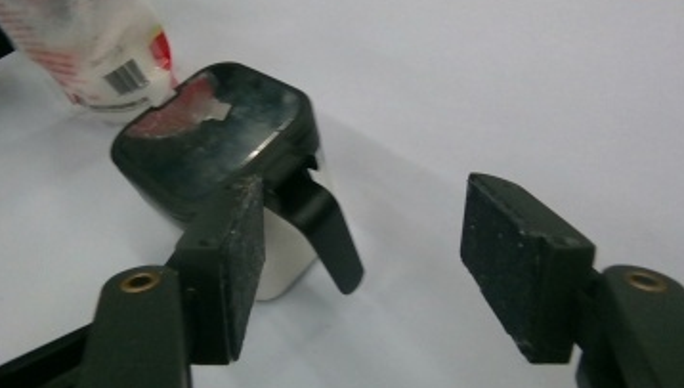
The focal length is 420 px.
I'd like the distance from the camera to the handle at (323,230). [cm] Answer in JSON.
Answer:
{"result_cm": 15.9}
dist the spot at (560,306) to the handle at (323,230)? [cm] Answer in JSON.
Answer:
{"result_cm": 9.6}
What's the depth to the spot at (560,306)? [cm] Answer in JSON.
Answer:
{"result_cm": 7.4}
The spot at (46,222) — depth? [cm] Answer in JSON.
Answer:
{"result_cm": 28.1}
